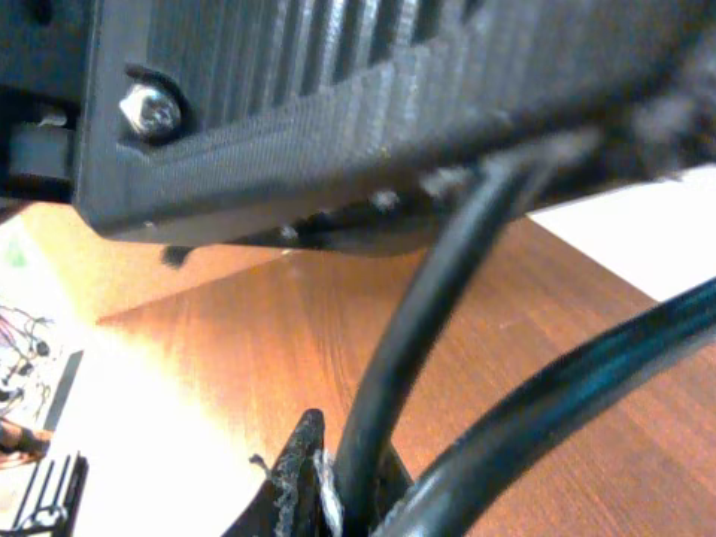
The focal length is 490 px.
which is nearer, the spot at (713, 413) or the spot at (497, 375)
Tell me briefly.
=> Looks like the spot at (713, 413).
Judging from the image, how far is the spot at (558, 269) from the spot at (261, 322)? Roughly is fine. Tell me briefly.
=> Just about 0.46 metres.
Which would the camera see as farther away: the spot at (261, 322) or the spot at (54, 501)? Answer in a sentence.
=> The spot at (261, 322) is further away.
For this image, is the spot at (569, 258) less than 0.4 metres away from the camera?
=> No.
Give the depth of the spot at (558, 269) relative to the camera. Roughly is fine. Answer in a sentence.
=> It's 0.73 metres away.
